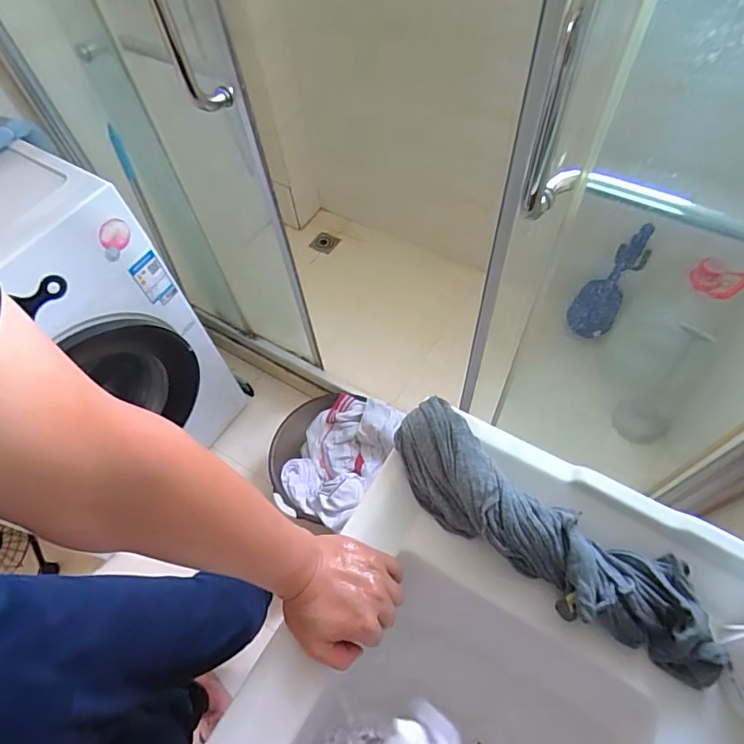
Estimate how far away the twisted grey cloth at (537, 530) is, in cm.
49.4
